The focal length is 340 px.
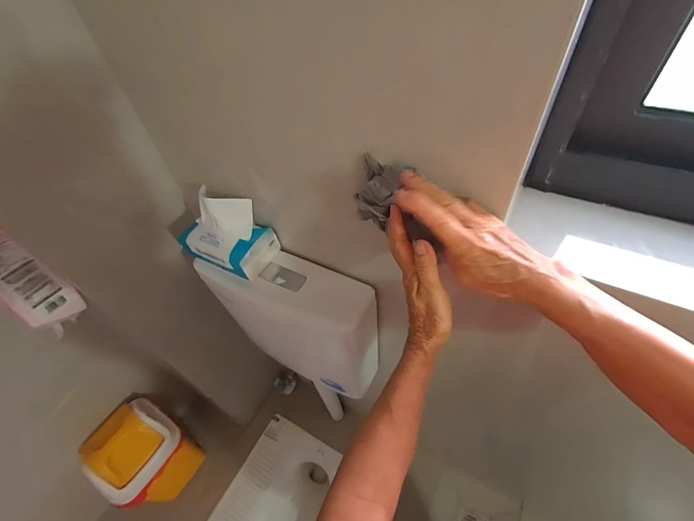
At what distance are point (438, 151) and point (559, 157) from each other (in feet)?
0.897

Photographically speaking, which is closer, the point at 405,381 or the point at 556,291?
the point at 556,291

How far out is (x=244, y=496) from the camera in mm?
1107

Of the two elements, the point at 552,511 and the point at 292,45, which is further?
the point at 552,511

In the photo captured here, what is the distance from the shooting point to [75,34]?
0.473m

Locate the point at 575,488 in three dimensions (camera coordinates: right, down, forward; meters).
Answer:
(0.695, 0.693, 1.033)

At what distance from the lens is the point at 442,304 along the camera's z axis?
33.3cm

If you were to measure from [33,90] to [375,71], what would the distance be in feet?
1.702

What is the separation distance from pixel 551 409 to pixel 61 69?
4.800 feet

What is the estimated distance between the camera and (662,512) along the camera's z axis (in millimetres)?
919

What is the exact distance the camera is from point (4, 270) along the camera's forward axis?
1.746ft

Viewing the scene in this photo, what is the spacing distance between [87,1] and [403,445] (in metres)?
0.689

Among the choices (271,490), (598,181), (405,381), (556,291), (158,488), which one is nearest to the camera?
(556,291)

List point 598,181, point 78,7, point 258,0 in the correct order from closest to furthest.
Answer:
point 598,181, point 78,7, point 258,0

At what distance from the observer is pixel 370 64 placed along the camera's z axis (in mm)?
618

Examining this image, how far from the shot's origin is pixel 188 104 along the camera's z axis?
2.003 feet

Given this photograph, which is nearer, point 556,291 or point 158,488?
point 556,291

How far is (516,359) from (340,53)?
3.596 feet

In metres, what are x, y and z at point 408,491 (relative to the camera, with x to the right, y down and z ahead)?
(0.200, 0.752, 1.103)

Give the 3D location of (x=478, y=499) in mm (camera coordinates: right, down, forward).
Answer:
(417, 756, 1070)

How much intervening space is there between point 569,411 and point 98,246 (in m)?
1.390

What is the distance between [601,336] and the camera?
28.0 cm

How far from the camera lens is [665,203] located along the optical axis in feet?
1.339
